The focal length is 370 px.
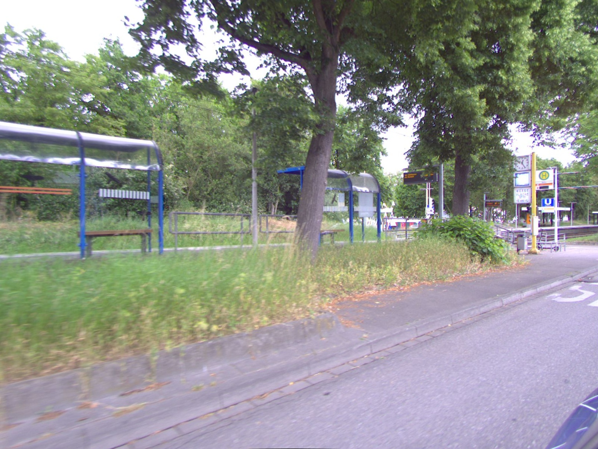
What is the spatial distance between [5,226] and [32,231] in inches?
58.4

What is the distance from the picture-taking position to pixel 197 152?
21655 mm

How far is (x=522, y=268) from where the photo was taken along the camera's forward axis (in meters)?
11.4

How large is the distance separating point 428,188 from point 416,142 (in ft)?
90.5

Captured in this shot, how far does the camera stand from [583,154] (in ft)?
102

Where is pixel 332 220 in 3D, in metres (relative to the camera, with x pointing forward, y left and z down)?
(28.54, -2.54, -0.31)

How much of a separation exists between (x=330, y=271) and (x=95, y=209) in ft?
50.5

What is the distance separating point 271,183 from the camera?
25313mm

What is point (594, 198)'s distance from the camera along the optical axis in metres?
80.2

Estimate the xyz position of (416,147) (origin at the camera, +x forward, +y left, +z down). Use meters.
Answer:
(12.34, -3.89, -2.46)

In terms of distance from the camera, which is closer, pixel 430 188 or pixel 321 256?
pixel 321 256

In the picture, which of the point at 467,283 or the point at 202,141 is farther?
the point at 202,141

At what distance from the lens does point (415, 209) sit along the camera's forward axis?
4523 centimetres

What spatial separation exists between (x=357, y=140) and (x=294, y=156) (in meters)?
2.06

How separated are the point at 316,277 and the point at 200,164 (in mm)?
18115

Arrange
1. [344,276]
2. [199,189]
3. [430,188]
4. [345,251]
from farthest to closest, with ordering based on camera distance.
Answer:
[430,188]
[199,189]
[345,251]
[344,276]

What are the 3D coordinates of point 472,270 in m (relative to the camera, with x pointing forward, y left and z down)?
(10.37, -4.82, 1.23)

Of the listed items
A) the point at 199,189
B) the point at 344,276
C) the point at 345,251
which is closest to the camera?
the point at 344,276

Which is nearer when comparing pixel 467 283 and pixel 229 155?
pixel 467 283

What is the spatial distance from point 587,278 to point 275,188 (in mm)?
18409

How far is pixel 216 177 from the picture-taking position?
78.4ft

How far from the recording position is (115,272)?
4.07 meters

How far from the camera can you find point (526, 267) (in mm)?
11758
